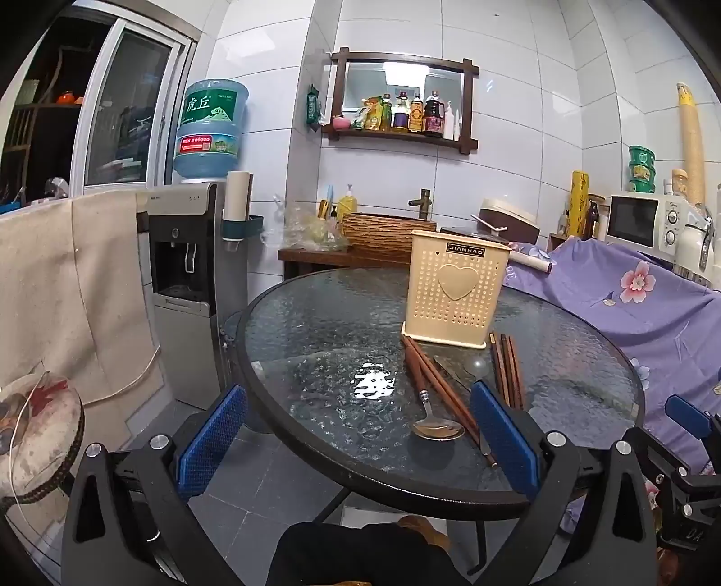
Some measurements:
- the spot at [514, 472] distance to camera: 6.4 centimeters
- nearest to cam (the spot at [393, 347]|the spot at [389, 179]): The spot at [393, 347]
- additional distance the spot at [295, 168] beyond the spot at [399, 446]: 80.1 centimeters
